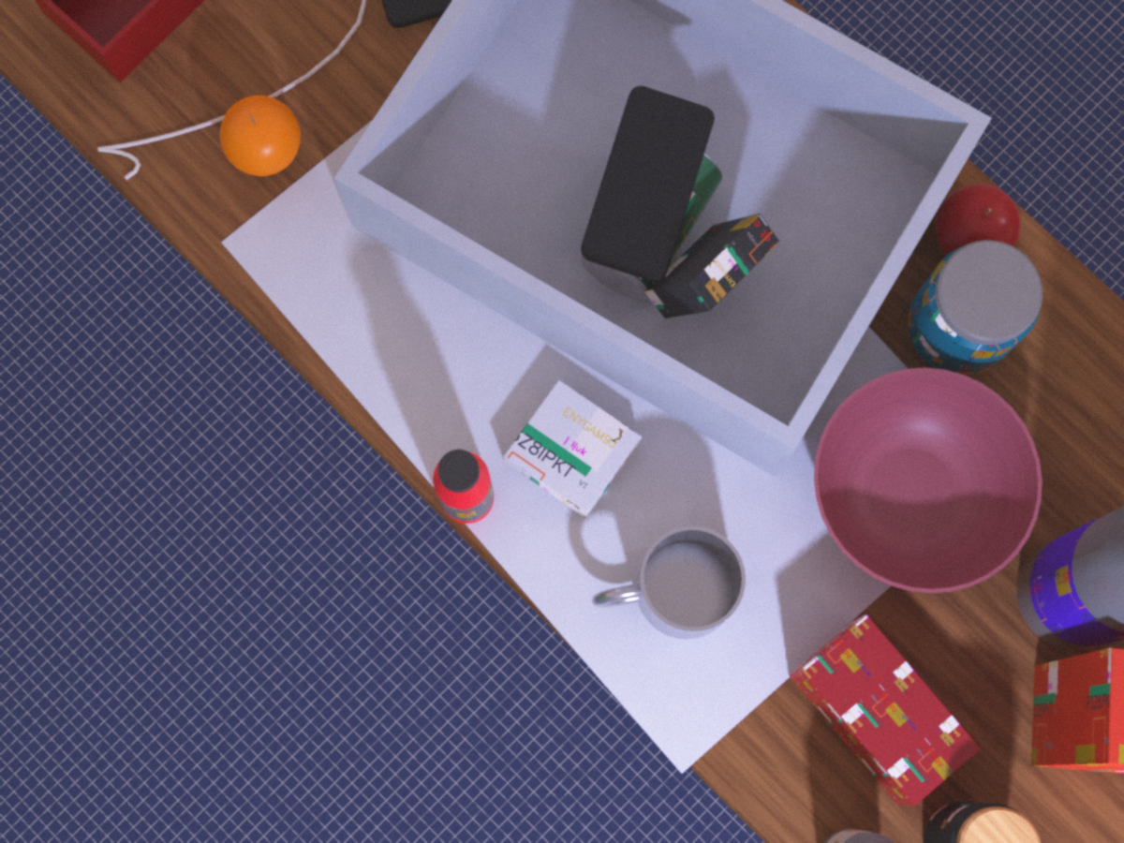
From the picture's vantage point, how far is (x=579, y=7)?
1498 mm

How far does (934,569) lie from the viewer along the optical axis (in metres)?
1.386

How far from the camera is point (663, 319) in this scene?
4.741 feet

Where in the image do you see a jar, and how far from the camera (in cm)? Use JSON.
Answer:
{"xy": [975, 307], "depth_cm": 133.9}

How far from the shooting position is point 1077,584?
1.245 meters

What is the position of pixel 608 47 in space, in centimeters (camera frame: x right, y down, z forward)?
(3.9, -31.2, 149.1)

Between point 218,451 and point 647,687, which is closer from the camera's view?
point 647,687

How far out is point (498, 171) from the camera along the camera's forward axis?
4.821 feet

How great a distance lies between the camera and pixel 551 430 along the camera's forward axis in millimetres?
1404

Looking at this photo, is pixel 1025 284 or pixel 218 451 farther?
pixel 218 451

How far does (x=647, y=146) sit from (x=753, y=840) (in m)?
1.061

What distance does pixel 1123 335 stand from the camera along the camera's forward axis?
1447 millimetres

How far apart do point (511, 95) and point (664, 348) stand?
25.0 cm

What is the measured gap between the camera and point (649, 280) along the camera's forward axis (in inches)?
54.46

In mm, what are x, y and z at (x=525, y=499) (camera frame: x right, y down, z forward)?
(-29, 62, 1419)

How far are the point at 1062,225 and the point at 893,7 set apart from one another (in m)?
0.365

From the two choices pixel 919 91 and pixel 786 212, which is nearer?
pixel 919 91

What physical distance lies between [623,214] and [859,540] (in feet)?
1.028
